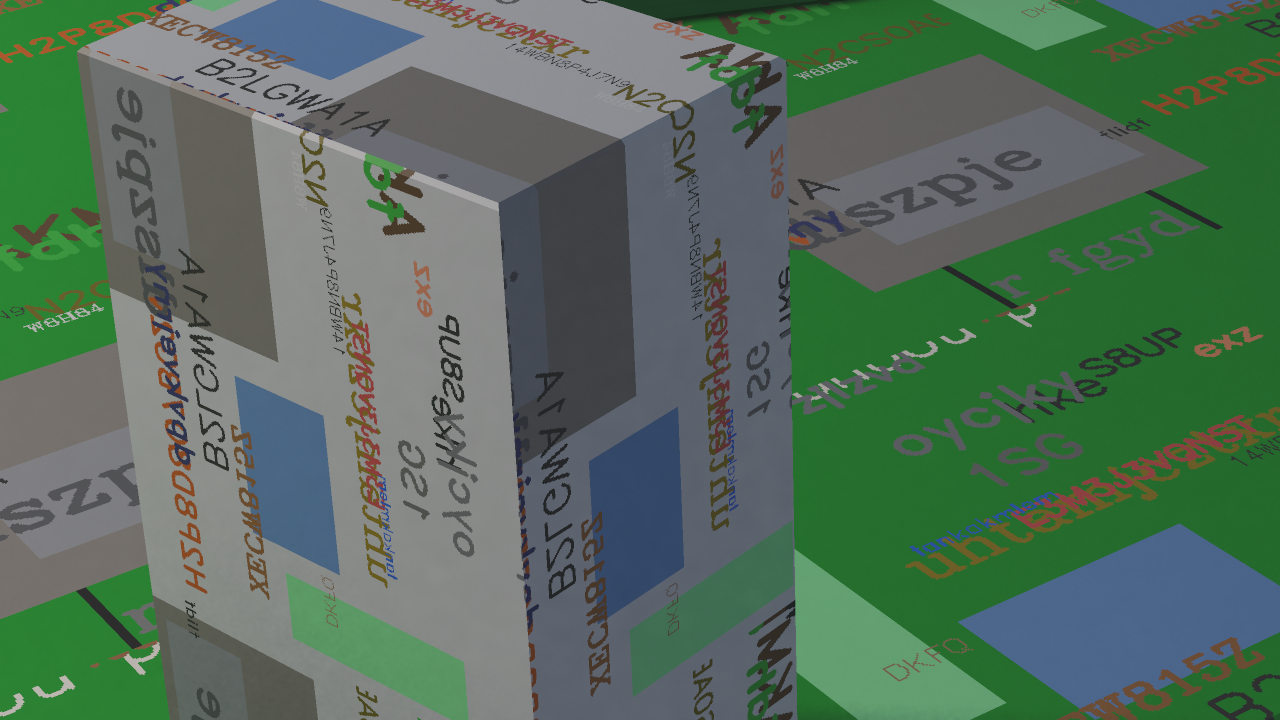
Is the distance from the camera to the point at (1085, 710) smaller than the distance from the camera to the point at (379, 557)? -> No.
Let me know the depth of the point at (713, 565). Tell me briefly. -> The depth is 50.8 centimetres.
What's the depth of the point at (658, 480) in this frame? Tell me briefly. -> The point at (658, 480) sits about 48.9 centimetres away.
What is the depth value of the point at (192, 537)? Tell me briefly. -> Roughly 52.9 centimetres from the viewpoint.
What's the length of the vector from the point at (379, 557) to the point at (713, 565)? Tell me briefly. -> ~5.5 centimetres
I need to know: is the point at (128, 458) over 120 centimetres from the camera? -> No.
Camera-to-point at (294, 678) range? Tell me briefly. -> Maybe 52.5 centimetres.
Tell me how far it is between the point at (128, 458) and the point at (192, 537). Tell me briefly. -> 17.2 centimetres or so.
